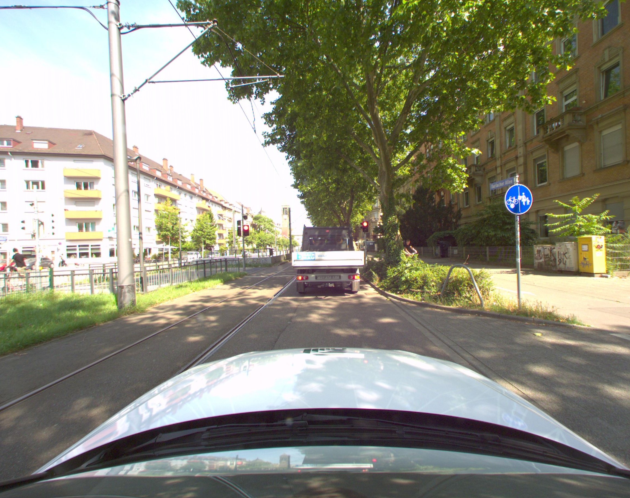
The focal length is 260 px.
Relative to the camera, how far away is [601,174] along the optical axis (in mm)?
14068

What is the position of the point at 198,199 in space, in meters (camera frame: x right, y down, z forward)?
(-29.34, -12.30, 67.73)

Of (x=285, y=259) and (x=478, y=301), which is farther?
(x=285, y=259)

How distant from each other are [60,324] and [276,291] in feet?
17.6

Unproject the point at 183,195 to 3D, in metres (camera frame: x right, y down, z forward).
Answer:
(-29.47, -11.78, 60.33)

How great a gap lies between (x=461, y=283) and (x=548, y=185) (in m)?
17.3

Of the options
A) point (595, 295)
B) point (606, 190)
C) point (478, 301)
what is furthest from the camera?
point (606, 190)

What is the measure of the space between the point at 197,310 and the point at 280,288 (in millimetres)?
3659

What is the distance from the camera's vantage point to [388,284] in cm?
843

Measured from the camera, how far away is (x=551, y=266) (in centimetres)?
1023

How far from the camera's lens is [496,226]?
563 inches

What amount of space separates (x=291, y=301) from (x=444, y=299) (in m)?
3.97

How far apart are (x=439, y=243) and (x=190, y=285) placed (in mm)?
21150

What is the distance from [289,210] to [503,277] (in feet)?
98.5

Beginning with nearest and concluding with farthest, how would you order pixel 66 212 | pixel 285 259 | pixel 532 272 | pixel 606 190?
pixel 532 272, pixel 606 190, pixel 285 259, pixel 66 212

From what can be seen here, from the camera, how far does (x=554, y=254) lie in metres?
10.0

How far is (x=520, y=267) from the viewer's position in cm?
1199

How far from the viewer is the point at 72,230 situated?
3760 cm

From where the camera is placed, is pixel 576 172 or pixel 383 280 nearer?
pixel 383 280

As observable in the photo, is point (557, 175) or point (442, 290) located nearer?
point (442, 290)

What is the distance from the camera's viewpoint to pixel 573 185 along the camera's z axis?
15.7m

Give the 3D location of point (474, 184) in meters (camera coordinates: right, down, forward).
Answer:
(16.03, -6.37, 26.12)

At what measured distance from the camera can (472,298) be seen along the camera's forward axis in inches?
237
